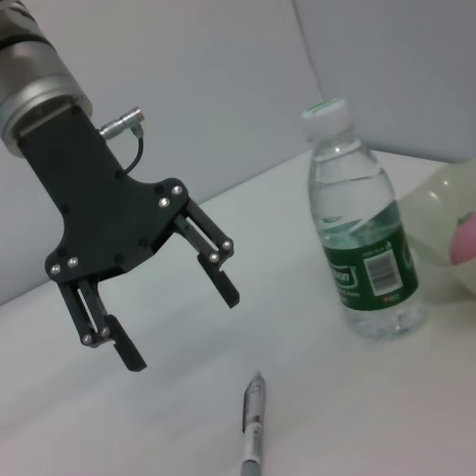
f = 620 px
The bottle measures 0.056 m across.
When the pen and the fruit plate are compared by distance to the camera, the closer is the pen.
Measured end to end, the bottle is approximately 0.178 m.
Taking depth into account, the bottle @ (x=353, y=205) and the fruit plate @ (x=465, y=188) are 0.189 m apart.
